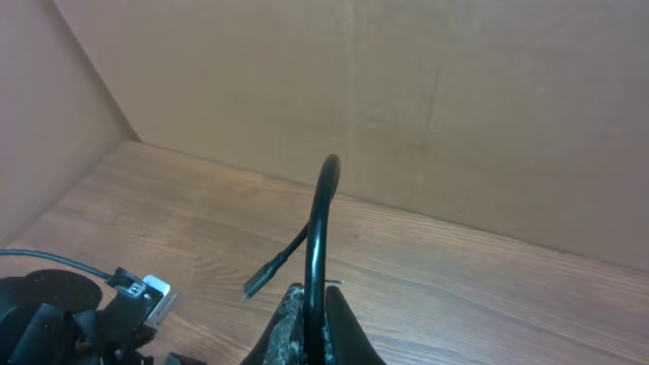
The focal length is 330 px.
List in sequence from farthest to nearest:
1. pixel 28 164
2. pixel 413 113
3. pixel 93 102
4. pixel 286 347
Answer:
pixel 93 102 → pixel 28 164 → pixel 413 113 → pixel 286 347

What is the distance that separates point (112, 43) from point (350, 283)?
0.73m

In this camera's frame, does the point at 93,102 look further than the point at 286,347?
Yes

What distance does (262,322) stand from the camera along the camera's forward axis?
0.60 metres

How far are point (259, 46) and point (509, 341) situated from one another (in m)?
0.66

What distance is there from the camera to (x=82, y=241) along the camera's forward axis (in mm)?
769

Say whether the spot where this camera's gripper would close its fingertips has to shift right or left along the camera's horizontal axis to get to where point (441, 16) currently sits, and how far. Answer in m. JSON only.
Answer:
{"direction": "right", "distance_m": 0.156}

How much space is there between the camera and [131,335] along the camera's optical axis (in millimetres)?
332

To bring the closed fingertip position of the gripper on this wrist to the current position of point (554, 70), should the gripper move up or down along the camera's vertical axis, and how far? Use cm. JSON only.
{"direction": "up", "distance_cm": 17.6}

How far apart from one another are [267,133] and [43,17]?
23.31 inches

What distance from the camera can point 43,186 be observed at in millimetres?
843

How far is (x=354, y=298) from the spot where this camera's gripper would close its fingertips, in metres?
0.56

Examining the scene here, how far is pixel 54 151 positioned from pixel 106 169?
0.13 metres

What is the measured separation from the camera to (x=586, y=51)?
1.268ft

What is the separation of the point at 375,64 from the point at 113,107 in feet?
2.74

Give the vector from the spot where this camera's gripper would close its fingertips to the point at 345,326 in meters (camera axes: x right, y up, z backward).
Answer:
(0.005, 0.005, 0.027)

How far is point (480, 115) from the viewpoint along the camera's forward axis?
1.645 ft

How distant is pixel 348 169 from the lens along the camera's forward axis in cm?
71.8

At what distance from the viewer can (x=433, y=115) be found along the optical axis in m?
0.53

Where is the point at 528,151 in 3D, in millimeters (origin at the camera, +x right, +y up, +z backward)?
(326, 46, -513)

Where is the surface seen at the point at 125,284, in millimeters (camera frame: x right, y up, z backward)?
(-213, -113, -354)

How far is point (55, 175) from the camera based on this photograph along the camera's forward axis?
865 millimetres

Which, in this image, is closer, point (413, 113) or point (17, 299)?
point (17, 299)

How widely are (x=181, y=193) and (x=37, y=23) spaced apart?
0.50 m

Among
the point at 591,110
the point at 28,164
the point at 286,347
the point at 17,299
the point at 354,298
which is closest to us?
the point at 286,347

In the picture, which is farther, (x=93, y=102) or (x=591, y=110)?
(x=93, y=102)

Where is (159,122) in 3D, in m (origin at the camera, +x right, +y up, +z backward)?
(-0.436, 0.158, -0.882)
